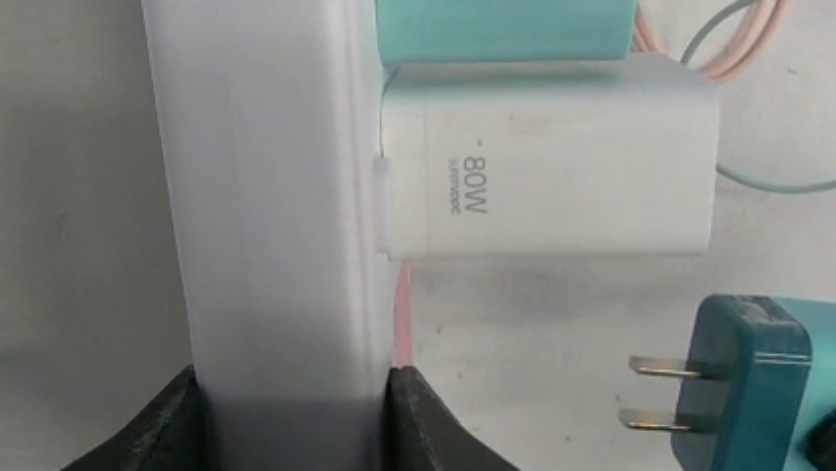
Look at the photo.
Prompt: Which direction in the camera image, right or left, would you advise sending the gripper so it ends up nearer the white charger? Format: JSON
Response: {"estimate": "right"}

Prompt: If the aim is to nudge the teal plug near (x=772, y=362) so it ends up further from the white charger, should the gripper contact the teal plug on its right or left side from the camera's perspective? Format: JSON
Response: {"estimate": "left"}

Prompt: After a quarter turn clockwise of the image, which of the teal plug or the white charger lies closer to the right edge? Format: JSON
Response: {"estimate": "the white charger"}

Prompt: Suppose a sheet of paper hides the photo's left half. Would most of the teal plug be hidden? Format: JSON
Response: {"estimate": "no"}

